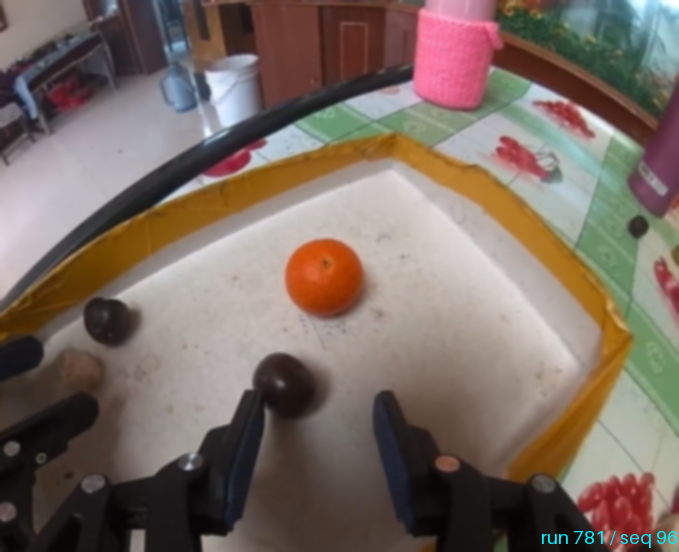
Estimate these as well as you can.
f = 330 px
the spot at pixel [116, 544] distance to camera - 0.043m
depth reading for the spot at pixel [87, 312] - 0.133m
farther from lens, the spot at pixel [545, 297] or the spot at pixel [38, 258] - the spot at pixel [38, 258]
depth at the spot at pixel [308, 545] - 0.098m
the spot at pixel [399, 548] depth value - 0.098m
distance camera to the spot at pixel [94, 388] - 0.130m
